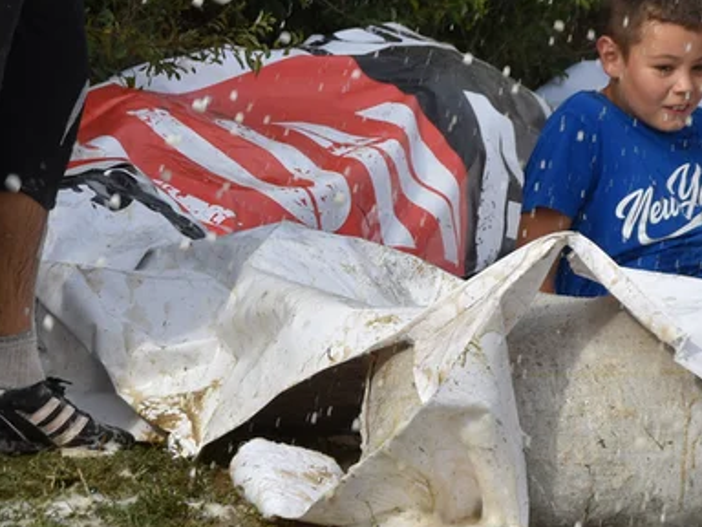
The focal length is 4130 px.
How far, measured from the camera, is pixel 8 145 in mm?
7361

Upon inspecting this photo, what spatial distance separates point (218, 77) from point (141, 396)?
3409mm

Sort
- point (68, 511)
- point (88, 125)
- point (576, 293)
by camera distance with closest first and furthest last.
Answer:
point (68, 511)
point (576, 293)
point (88, 125)

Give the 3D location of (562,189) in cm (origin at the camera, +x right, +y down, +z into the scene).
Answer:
(45, -16, 879)

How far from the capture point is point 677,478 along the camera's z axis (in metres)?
6.65

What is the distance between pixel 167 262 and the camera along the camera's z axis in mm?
8441

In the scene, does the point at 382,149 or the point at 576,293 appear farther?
the point at 382,149

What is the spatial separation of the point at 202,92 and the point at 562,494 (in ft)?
14.1

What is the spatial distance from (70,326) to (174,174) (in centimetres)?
168

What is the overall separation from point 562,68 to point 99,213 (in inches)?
204

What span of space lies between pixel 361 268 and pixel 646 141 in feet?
3.20

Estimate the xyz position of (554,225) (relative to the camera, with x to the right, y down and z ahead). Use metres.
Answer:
(0.44, -0.08, 8.82)

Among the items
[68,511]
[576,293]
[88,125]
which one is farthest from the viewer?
[88,125]

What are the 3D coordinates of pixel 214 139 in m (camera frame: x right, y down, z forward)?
(-0.33, -0.30, 10.04)

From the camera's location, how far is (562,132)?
882 centimetres

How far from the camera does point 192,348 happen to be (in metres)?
7.69

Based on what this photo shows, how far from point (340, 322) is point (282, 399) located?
0.91 feet

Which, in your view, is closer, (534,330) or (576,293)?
(534,330)

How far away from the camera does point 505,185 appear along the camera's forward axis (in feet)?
35.2

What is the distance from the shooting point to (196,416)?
24.3 ft

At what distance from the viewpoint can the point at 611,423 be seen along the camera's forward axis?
6.69 metres

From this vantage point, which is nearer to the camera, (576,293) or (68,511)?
(68,511)

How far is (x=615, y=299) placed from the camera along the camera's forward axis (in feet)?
22.4
